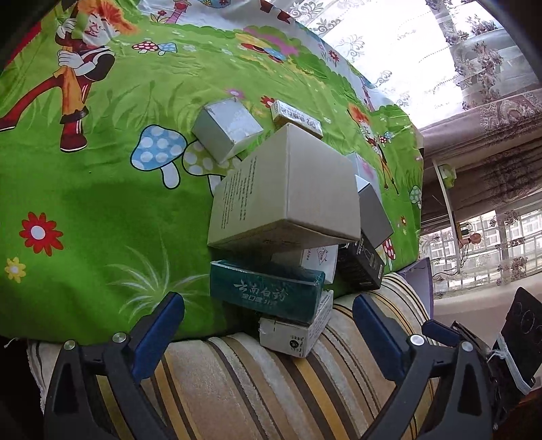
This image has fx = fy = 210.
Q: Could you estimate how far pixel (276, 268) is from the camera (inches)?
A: Depth: 5.2 inches.
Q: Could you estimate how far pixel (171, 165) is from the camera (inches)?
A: Depth: 5.8 inches.
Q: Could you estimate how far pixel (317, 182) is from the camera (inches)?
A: Depth: 3.5 inches.
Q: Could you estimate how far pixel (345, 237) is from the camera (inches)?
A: Depth: 3.8 inches.
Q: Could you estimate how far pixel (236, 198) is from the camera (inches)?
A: Depth: 4.7 inches.
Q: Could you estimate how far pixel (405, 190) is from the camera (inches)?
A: Depth: 18.4 inches.
